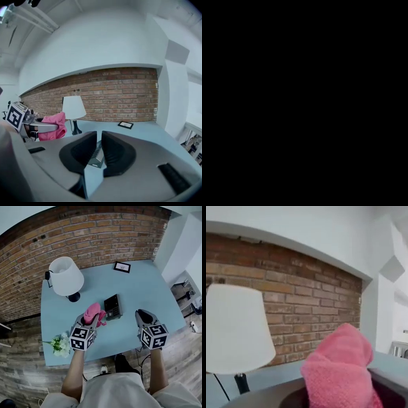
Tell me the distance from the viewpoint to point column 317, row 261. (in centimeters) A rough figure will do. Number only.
72

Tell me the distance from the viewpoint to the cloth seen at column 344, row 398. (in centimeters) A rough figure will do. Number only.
6

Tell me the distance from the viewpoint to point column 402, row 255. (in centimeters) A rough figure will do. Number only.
75

